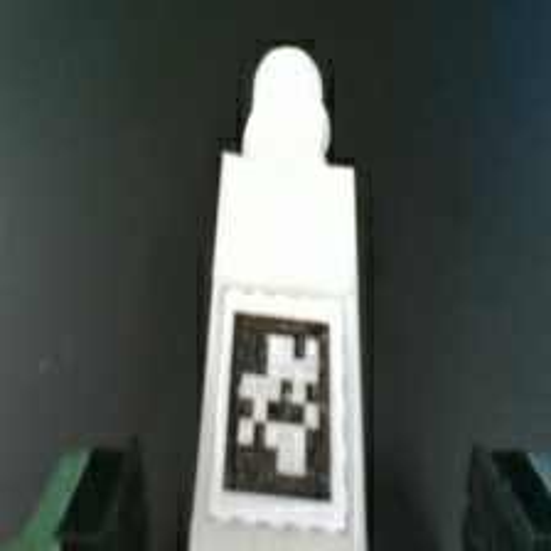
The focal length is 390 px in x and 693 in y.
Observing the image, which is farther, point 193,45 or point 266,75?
point 193,45

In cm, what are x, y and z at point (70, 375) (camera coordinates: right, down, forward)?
(-5.5, 1.5, 10.3)

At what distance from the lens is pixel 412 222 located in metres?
0.122

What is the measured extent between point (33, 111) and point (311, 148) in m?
0.093

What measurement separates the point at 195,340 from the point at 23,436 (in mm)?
44

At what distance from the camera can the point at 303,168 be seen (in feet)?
0.295

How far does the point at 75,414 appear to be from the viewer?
0.330 ft

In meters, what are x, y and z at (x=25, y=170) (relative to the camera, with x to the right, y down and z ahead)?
(-0.078, -0.017, 0.120)

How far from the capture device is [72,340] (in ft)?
0.347

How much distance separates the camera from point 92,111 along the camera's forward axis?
0.127 metres

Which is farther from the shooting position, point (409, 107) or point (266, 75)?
point (409, 107)

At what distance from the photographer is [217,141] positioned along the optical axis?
0.127 metres

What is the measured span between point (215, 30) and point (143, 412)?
0.081m

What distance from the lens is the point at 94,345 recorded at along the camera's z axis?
0.346 feet

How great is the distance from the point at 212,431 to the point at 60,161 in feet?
0.272

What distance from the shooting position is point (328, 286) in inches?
3.20

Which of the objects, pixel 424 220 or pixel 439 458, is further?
pixel 424 220

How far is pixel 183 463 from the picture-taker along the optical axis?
98mm

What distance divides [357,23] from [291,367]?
3.84 inches

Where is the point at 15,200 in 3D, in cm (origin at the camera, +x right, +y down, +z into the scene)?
(-7.9, -1.2, 11.7)
